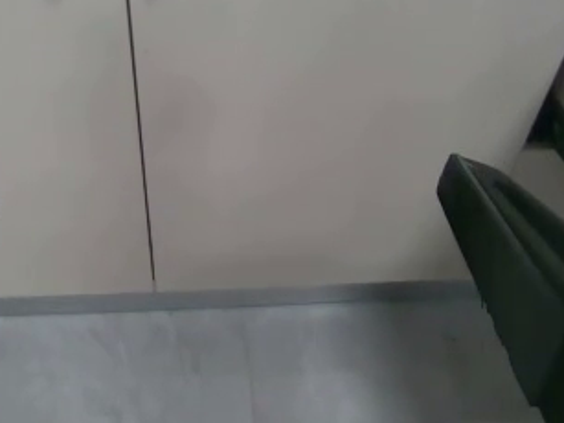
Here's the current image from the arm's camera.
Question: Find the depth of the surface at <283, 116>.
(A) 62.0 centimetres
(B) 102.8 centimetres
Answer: A

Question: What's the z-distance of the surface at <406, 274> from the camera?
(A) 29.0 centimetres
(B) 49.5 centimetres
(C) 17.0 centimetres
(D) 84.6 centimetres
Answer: D

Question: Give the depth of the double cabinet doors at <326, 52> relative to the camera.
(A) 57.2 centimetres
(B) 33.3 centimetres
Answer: A

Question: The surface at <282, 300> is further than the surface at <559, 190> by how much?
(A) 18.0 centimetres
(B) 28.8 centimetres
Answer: A

